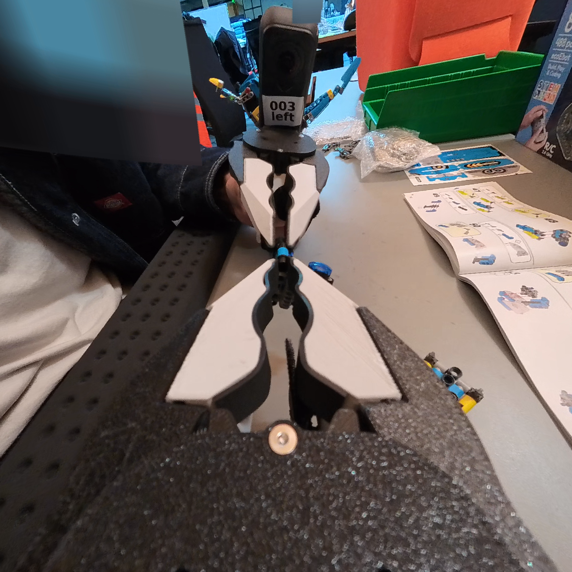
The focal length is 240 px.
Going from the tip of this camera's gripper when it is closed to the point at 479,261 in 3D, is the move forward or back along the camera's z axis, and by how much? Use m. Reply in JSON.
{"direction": "forward", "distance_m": 0.094}

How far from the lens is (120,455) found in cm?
5.2

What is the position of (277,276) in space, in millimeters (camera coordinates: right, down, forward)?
(-5, -5, 133)

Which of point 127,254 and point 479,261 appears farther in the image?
point 127,254

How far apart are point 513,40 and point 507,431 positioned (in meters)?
0.841

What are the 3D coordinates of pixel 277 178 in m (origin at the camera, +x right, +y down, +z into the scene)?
(-0.009, -0.109, 0.245)

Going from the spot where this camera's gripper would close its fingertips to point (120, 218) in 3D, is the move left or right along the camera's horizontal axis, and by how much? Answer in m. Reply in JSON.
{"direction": "left", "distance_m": 0.226}

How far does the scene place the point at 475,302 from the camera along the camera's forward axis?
0.229 meters

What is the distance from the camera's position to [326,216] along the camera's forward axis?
1.221 feet

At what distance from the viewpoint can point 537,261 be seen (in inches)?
9.41

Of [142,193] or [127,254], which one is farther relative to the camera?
[127,254]

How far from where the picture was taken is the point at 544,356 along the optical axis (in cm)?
18.2

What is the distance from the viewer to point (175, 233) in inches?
14.16

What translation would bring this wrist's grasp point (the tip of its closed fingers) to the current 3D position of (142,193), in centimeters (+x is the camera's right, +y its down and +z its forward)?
(-19.6, -11.2, 17.7)

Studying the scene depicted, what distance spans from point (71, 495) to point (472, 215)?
0.403 m

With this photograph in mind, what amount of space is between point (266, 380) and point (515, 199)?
0.432m

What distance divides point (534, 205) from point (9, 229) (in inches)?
23.72

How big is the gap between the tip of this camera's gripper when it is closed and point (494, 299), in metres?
0.197

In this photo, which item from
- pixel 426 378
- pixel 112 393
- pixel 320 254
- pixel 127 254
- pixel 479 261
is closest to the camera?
pixel 426 378

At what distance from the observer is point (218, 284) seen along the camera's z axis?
0.990ft

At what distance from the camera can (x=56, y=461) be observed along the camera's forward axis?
168 mm

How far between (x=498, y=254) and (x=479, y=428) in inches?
6.89

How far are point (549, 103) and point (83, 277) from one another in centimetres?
73.9

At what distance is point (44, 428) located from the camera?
0.185 metres

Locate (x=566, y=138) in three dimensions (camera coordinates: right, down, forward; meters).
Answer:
(0.408, -0.215, 0.349)

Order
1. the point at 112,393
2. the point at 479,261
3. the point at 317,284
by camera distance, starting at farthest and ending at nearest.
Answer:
the point at 479,261 → the point at 112,393 → the point at 317,284

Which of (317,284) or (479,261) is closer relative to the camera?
(317,284)
